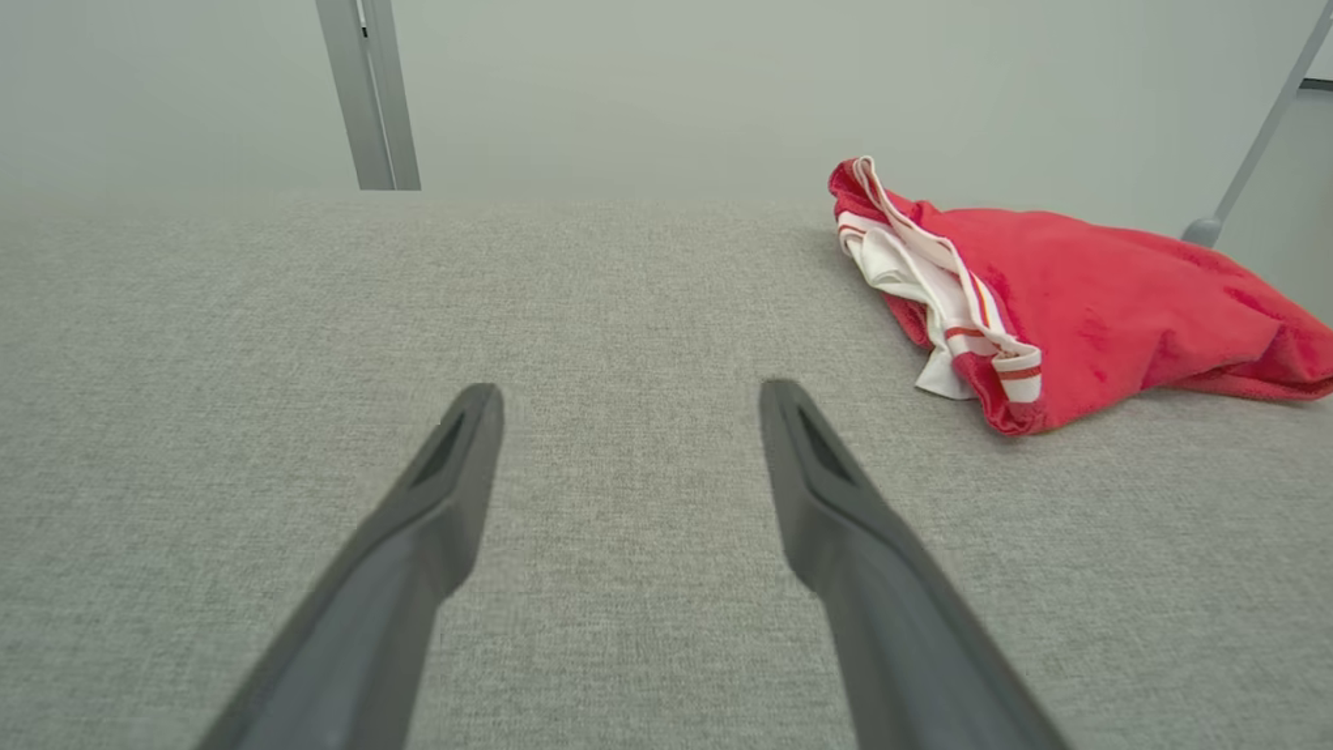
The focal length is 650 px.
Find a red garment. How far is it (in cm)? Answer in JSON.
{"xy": [1081, 314], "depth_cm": 27.4}
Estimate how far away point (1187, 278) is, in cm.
29.7
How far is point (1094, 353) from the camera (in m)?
0.26
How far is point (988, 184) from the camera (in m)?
0.73
